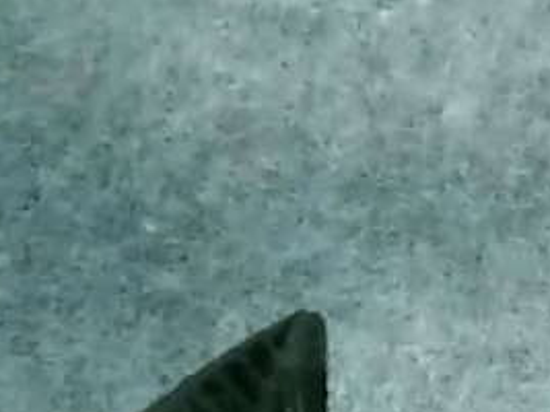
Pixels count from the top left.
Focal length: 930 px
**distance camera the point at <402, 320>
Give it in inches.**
Roughly 6.8 in.

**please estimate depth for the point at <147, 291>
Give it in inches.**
Roughly 7.0 in.

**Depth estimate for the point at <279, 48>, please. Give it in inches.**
Roughly 6.8 in.

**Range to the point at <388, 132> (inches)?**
Roughly 6.8 in.

